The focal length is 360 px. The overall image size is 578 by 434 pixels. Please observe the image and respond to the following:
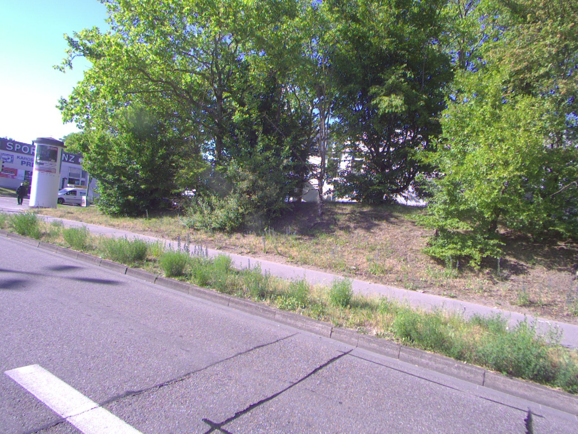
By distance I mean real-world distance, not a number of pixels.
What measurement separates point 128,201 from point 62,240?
7066 millimetres

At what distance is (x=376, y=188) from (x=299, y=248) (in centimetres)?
492

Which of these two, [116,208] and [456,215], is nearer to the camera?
[456,215]

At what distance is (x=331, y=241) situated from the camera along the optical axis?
12.3 m

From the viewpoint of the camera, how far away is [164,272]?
7627 millimetres

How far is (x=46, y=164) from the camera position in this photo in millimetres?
21211

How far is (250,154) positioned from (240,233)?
490 cm

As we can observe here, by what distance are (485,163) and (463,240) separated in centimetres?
218

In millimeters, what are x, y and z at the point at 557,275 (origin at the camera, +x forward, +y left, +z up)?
(8814, -6771, -1403)

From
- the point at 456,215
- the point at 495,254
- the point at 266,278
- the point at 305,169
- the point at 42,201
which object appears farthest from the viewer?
the point at 42,201

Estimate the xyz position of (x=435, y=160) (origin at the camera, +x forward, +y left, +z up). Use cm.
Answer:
(1147, -474, 176)

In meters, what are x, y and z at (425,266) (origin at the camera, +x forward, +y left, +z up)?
(9.96, -3.86, -1.35)

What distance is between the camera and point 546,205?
8887 mm

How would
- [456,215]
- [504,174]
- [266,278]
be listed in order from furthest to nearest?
[456,215] → [504,174] → [266,278]

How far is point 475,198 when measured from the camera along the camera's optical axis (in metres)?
8.96

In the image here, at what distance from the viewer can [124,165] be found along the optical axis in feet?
53.9

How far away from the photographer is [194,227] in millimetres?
14739

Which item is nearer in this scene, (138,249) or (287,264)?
(138,249)

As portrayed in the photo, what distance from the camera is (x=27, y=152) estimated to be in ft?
160

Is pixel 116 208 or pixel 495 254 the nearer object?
pixel 495 254

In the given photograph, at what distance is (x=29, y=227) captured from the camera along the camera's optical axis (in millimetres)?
10880

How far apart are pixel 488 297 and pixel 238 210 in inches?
353

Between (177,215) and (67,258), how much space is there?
7.76m
